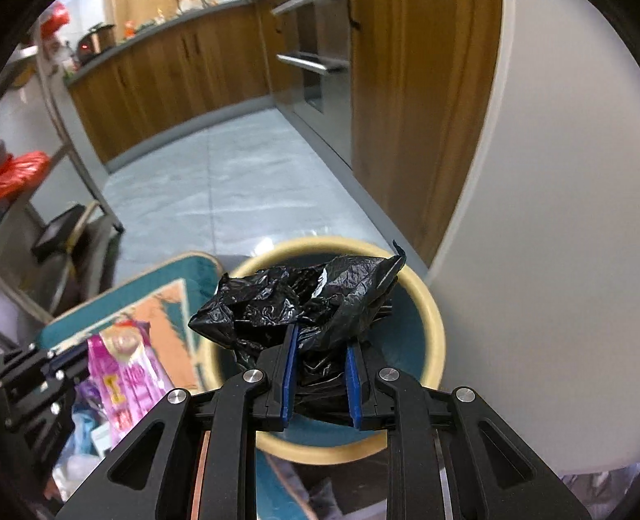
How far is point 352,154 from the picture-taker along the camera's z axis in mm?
625

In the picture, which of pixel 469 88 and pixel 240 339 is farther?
pixel 469 88

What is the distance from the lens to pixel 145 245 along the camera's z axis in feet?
2.371

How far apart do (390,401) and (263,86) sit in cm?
165.7

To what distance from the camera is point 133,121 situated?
103.2 cm

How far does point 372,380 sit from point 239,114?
5.420ft

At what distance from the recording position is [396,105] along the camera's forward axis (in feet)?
1.208

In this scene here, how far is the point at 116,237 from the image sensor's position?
77.5cm

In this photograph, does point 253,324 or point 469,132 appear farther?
point 469,132

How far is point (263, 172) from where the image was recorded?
90.1 cm

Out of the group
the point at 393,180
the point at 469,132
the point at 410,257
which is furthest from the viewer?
the point at 410,257

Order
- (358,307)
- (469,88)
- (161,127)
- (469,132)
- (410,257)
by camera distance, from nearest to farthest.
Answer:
(358,307)
(469,88)
(469,132)
(410,257)
(161,127)

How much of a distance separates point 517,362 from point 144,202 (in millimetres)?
1240

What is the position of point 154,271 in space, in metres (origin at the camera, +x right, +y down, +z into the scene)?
(-0.266, 0.017, 0.344)

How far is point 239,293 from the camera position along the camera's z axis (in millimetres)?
134

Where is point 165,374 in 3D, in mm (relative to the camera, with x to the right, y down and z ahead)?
(-195, 142, 249)

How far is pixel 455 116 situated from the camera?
10.38 inches

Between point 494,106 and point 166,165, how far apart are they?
138.1 centimetres

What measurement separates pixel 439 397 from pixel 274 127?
1.344 metres

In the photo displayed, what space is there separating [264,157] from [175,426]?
3.475ft

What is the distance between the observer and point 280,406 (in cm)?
6.6

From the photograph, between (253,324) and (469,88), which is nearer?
(253,324)

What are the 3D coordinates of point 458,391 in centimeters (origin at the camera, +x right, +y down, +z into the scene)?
(4.5, 4.2, 6.5)
